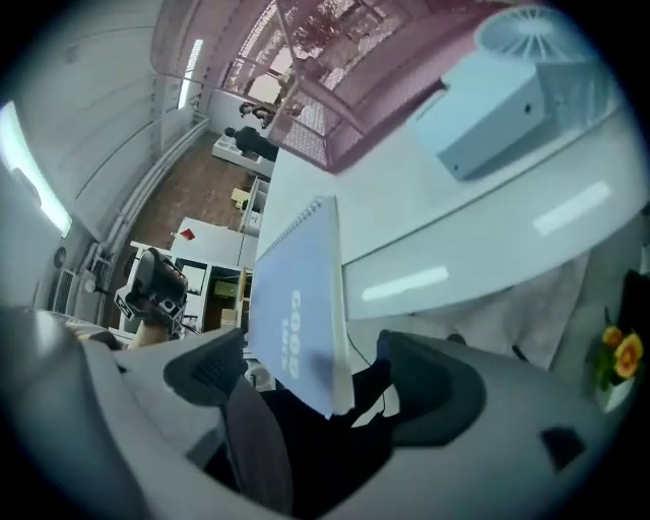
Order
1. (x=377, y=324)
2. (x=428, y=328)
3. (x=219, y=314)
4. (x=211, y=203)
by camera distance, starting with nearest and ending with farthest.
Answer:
(x=428, y=328), (x=377, y=324), (x=219, y=314), (x=211, y=203)

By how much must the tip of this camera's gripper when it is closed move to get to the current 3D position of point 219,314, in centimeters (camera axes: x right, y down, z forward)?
(-126.3, 64.8, 161.8)

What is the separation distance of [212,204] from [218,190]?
37.8 centimetres

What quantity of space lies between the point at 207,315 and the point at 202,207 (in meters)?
1.757

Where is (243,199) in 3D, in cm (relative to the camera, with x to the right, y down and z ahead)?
(-142.9, -114.7, 264.2)

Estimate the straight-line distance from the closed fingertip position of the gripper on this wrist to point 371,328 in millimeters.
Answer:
846

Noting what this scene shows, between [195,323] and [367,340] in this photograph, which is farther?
[195,323]

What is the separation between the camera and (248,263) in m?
1.795

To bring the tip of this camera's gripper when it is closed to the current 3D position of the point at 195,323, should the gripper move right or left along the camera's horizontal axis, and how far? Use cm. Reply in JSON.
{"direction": "left", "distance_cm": 117.3}

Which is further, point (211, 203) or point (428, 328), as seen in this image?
point (211, 203)

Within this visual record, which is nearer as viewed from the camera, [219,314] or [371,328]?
[371,328]

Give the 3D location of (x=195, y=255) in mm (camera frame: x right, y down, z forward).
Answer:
(-1344, -49, 1419)

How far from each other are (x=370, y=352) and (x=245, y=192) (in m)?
3.182

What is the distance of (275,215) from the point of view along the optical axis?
304 millimetres

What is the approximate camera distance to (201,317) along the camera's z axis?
123.3cm

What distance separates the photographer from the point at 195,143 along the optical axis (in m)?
2.363

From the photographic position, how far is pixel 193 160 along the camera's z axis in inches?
88.85

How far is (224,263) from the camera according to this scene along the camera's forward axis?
154.1 cm

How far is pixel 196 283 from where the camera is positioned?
51.52 inches

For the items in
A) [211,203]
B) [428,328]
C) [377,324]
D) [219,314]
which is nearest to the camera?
[428,328]

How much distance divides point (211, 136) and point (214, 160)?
37.98 inches

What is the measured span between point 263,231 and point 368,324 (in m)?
0.782

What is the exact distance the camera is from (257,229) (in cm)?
211.2

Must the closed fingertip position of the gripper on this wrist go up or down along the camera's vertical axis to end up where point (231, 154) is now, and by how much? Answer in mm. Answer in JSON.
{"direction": "up", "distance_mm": 2277}

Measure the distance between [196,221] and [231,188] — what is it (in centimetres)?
149.8

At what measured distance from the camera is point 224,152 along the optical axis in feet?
8.351

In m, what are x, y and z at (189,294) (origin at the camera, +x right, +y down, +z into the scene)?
(-1.292, 0.342, 1.256)
